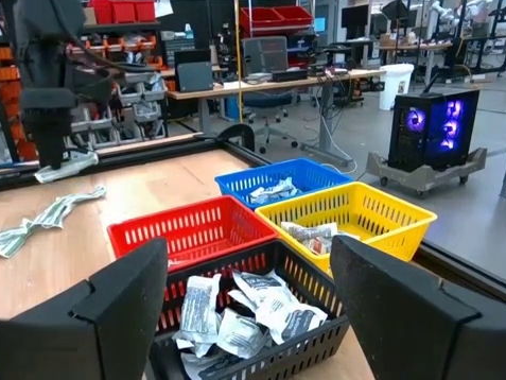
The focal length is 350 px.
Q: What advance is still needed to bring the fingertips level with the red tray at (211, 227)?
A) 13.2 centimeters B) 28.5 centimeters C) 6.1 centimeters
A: B
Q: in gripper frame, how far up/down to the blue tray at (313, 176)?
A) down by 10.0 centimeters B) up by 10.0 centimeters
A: A
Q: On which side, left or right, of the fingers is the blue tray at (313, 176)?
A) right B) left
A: A
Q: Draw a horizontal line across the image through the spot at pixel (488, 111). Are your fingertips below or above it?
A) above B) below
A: B
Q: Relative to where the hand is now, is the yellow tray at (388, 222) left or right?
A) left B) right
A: B
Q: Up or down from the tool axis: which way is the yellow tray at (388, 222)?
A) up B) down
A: B
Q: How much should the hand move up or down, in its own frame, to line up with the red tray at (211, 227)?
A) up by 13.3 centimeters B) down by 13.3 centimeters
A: B
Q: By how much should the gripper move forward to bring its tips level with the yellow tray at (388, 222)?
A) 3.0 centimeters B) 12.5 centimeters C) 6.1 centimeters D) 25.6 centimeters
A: D
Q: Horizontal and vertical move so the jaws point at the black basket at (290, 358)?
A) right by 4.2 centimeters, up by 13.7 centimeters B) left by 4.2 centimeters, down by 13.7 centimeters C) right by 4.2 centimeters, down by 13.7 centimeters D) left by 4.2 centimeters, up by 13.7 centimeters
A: C
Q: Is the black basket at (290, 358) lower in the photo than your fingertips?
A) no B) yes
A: B
